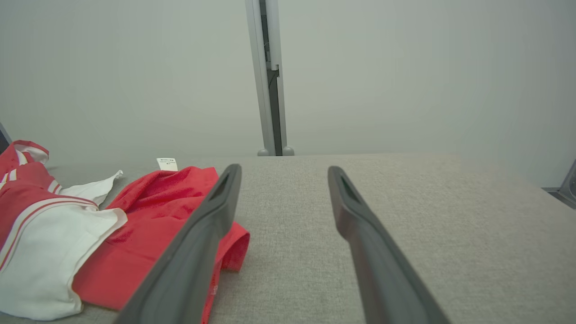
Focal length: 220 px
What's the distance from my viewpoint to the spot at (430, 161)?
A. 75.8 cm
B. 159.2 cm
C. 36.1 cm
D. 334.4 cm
C
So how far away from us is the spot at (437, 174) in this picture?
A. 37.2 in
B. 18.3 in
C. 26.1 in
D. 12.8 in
D
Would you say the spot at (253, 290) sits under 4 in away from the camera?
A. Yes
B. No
B
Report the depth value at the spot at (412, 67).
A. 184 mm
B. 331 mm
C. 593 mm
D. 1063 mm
C
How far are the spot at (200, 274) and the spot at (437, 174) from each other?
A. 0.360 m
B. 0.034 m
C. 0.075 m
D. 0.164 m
A
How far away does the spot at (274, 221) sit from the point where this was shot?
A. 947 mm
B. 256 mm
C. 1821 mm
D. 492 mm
B
